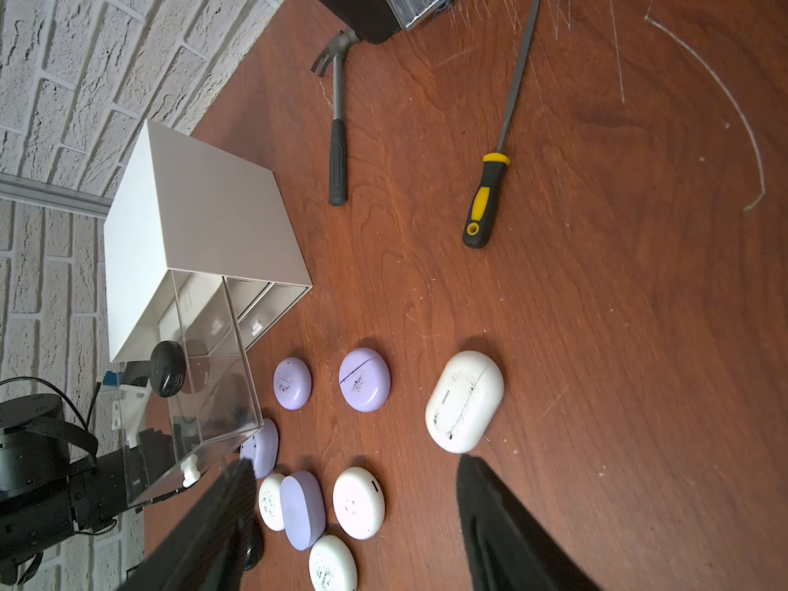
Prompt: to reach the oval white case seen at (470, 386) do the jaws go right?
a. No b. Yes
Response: b. Yes

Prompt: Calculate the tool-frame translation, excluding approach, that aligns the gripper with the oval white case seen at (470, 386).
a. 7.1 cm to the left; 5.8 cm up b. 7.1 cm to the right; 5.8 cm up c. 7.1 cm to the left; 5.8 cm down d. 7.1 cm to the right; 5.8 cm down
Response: d. 7.1 cm to the right; 5.8 cm down

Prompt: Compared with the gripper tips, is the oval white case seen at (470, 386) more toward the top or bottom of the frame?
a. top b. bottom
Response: a. top

